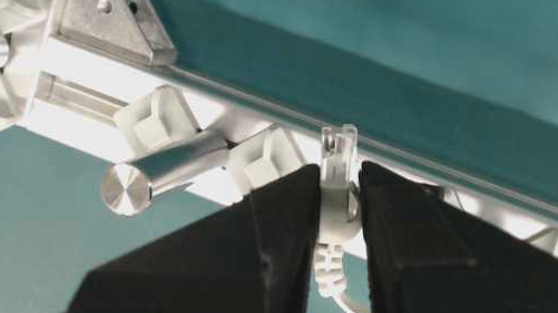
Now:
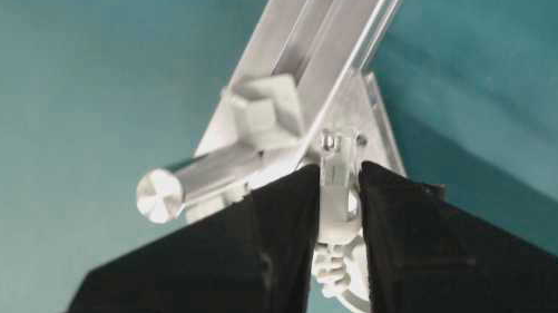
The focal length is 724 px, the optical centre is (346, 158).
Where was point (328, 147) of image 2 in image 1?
moved
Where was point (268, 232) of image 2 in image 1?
on the gripper
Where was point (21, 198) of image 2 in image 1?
out of view
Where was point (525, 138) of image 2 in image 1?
out of view
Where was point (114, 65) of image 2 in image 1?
out of view
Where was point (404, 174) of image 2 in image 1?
[172, 44]
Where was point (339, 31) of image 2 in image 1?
out of view
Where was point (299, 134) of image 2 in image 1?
[38, 8]
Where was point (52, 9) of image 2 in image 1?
out of view
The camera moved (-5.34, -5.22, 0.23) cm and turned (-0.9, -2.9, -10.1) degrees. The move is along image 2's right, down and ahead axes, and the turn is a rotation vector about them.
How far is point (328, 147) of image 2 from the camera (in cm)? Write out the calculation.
Match in image 1: it moved, so can't triangulate
Depth by eye: about 15.9 cm
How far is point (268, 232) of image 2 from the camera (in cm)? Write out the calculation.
Match in image 1: it moves with the camera, so can't triangulate
Depth by eye: about 10.1 cm
